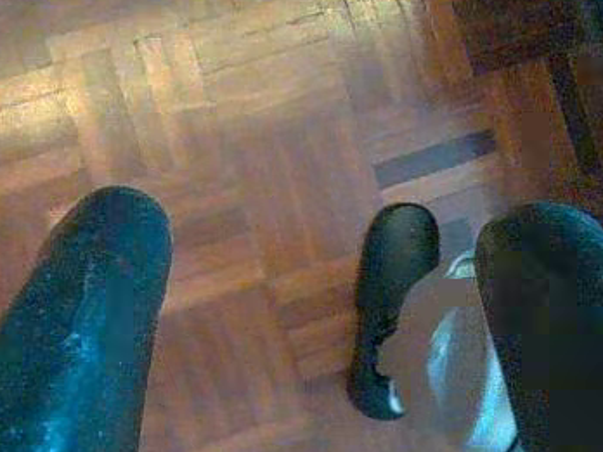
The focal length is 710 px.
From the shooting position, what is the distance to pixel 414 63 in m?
0.655

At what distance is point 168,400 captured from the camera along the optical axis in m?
0.650

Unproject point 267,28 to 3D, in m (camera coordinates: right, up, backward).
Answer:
(-0.032, 0.183, -0.637)

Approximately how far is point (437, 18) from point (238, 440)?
43.8 cm

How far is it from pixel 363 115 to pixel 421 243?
5.16 inches

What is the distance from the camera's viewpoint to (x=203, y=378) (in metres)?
0.652

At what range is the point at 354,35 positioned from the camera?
2.119 feet

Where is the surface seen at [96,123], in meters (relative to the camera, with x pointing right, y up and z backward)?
(-0.188, 0.093, -0.627)

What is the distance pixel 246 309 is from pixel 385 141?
0.667 ft

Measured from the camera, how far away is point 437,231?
662mm

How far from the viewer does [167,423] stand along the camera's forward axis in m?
0.650

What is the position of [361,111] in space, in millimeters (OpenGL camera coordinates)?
(54, 107, -653)

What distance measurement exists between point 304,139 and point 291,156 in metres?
0.020

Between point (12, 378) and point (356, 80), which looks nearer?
point (12, 378)

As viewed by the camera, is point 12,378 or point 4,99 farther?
point 4,99

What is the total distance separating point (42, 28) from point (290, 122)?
0.240 metres

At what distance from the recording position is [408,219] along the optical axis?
2.135ft

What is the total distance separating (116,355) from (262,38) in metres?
0.599

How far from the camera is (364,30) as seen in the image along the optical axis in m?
0.646

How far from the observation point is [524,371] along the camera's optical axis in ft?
0.307
